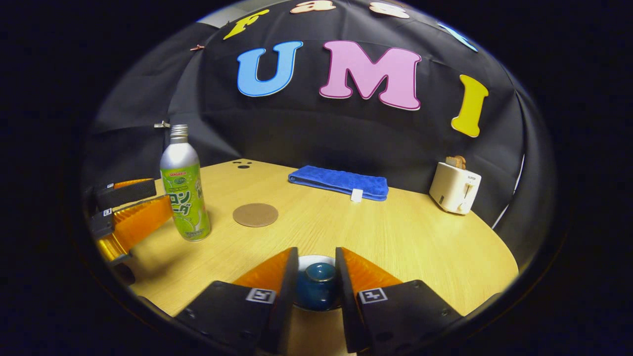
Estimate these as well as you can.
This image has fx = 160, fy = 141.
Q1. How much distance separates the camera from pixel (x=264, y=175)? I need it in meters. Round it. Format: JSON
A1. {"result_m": 0.62}

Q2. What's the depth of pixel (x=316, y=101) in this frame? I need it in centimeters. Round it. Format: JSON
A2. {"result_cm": 55}

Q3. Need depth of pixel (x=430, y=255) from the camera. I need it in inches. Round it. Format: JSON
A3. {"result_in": 9}

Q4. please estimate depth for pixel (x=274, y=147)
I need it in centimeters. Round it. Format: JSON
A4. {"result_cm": 72}

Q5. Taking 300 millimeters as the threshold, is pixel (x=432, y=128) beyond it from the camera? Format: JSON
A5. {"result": true}

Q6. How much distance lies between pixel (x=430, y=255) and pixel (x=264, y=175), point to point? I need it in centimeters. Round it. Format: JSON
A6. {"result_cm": 62}

